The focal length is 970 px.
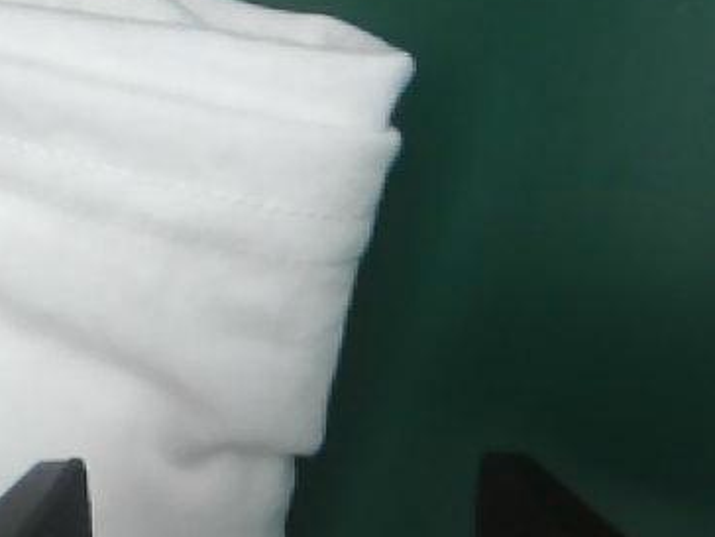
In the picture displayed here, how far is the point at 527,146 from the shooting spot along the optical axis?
0.144 meters

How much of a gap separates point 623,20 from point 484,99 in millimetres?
21

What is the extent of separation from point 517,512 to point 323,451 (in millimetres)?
66

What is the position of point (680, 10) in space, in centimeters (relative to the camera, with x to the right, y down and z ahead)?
(4.2, -3.4, 13.3)

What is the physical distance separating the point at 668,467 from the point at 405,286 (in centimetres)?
4.6

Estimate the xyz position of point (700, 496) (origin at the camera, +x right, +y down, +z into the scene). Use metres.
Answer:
(0.047, 0.031, 0.140)

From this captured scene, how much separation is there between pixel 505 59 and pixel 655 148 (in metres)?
0.024

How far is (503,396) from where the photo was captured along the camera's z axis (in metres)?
0.150

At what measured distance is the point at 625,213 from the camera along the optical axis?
0.139 m

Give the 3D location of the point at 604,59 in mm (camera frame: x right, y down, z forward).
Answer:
(34, -29, 138)

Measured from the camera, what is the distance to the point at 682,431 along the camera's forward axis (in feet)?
0.460

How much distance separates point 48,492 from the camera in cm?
10.3

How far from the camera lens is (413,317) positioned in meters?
0.155

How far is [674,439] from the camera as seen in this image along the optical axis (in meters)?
0.141

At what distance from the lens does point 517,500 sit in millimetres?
106

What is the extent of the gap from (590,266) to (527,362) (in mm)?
17

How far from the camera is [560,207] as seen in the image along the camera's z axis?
14.2 centimetres
